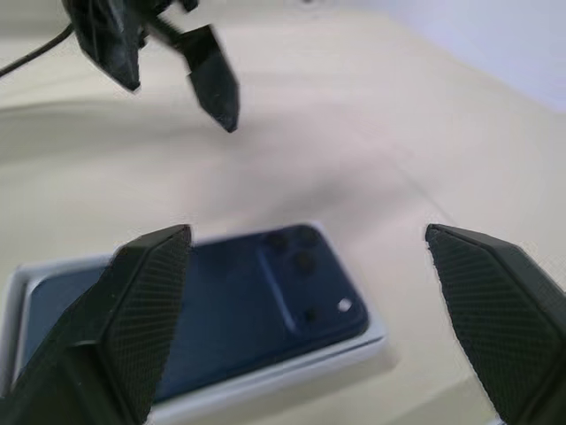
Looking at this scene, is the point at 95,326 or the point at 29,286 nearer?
the point at 95,326

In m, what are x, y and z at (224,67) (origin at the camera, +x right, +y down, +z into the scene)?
(-0.035, -0.093, 0.225)

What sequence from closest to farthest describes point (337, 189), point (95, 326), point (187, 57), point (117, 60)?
point (95, 326) → point (117, 60) → point (187, 57) → point (337, 189)

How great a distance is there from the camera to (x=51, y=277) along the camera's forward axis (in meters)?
0.18

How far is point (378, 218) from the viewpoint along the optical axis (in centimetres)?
27.9

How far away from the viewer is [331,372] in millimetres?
179

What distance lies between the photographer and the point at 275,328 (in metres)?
0.18

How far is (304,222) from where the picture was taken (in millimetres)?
242

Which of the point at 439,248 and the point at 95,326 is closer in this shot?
the point at 95,326

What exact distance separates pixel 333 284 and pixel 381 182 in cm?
14.4

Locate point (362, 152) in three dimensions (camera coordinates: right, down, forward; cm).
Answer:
(8.5, -6.0, 35.6)

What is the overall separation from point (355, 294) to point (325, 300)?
0.02 meters

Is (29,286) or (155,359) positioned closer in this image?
(155,359)

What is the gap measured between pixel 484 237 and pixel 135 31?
0.14 m

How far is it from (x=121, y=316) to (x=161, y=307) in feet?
0.06

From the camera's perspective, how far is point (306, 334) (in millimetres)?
183

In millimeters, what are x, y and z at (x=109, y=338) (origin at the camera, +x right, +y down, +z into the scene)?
(-28, 21, 57)

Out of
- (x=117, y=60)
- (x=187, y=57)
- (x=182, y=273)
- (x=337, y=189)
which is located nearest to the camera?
(x=182, y=273)

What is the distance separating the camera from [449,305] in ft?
0.29

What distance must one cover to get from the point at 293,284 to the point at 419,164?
0.725 feet

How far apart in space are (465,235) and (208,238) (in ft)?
0.59

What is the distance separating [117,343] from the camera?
59mm

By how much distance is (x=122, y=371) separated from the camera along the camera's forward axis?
61 mm
